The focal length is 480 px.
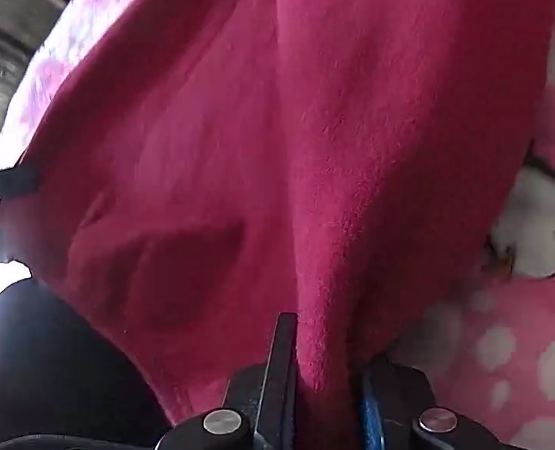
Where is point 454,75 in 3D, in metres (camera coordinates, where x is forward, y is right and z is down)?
(0.117, 0.047, -0.040)

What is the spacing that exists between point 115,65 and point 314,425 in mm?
254

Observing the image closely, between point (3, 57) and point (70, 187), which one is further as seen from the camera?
point (3, 57)

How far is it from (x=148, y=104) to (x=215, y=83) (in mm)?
53

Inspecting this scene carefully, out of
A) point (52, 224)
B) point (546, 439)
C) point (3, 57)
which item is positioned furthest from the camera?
point (3, 57)

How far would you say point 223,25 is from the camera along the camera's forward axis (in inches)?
9.96

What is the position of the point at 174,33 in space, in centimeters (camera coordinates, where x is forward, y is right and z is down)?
(27.4, -6.6, -11.8)

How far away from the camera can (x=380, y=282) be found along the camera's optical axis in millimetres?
112

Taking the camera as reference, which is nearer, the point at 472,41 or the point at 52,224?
the point at 472,41

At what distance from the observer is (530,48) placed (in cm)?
12.5

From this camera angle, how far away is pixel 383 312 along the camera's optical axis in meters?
0.111

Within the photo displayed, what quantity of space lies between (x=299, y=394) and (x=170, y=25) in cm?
25.4

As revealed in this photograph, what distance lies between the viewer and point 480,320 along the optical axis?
0.410ft

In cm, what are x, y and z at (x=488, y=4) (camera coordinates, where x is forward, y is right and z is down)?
(12.7, 6.5, -6.9)

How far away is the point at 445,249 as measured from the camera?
0.383 feet

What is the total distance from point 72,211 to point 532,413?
260 mm

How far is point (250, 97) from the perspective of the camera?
214 mm

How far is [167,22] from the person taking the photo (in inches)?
10.89

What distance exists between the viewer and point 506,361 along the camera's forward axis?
11.5cm

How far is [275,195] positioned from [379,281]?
0.080 metres

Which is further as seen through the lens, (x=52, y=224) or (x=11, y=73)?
(x=11, y=73)

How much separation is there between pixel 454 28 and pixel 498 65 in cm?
1.7

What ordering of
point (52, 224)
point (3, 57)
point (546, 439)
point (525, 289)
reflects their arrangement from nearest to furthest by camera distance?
point (546, 439)
point (525, 289)
point (52, 224)
point (3, 57)
